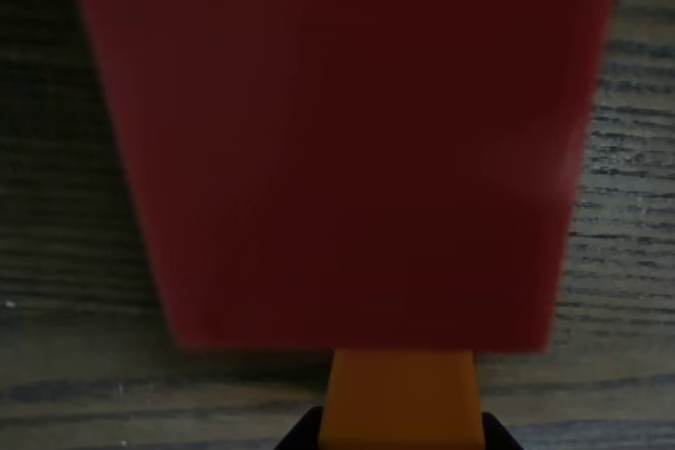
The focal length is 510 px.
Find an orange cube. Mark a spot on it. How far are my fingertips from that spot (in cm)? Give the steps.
Where the fingertips would meet: at (395, 441), depth ≈ 9.6 cm
Orange cube: at (402, 393), depth ≈ 8.4 cm
Forward = object depth − fingertip depth = 8.4 − 9.6 = -1.2 cm
Right of the fingertips ≈ 0.1 cm
Down from the fingertips ≈ -1.3 cm
Distance = √(forward² + right² + down²) = √((-1.2)² + 0.1² + (-1.3)²) = 1.8 cm
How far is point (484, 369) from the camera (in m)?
0.102
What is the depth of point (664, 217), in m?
0.085
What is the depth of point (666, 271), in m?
0.090
